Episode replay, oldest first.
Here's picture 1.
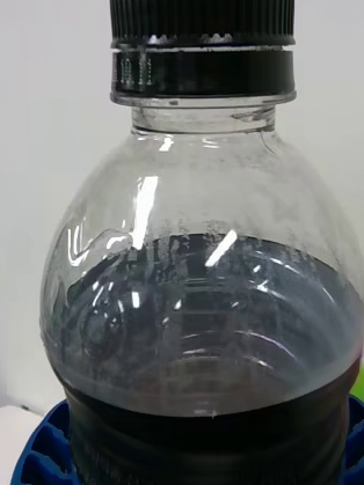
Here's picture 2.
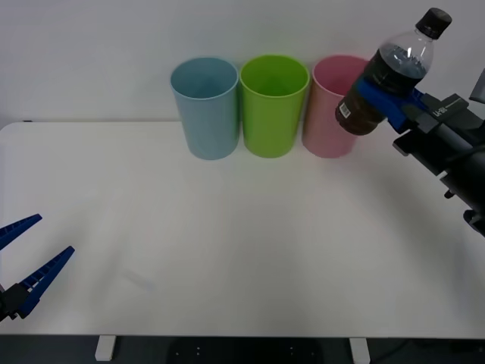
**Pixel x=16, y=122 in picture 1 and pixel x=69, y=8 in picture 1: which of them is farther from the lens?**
pixel x=16, y=122 in picture 1

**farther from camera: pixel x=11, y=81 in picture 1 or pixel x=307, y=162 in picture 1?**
pixel x=11, y=81 in picture 1

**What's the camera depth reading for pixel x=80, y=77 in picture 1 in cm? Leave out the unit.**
58.5

